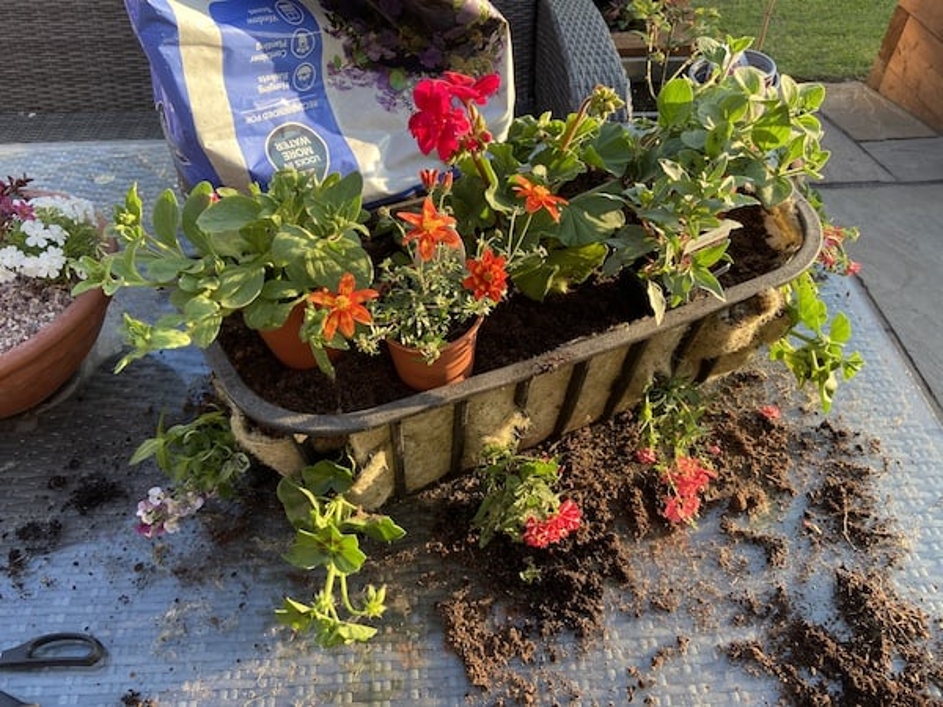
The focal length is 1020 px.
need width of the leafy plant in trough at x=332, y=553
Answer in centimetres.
10.9 centimetres

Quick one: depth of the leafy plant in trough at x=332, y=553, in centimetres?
90.8 centimetres

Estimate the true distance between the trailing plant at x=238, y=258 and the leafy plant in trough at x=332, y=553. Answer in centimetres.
27.2 centimetres

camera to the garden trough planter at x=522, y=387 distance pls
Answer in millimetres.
967 millimetres

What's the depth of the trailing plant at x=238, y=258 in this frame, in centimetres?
86.7 centimetres

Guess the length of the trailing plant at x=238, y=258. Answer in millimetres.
245 millimetres

